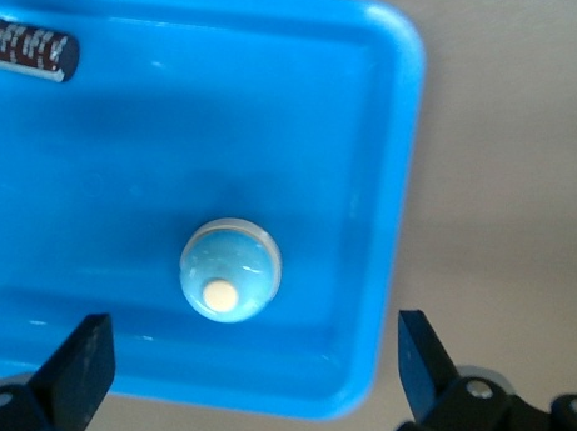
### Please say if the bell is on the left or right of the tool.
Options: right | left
left

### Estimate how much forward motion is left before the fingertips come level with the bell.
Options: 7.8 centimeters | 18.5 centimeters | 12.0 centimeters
12.0 centimeters

